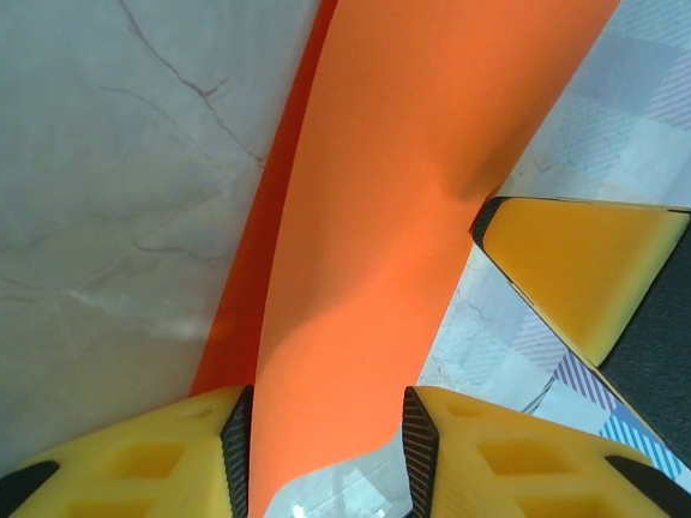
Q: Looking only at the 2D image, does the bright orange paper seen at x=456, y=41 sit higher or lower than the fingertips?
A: higher
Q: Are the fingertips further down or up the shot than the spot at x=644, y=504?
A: up
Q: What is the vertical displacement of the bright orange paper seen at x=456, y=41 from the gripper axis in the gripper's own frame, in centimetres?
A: up by 6.6 cm
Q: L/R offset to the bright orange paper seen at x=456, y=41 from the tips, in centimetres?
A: right by 2.5 cm
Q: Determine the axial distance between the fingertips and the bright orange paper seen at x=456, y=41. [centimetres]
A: about 3.0 cm
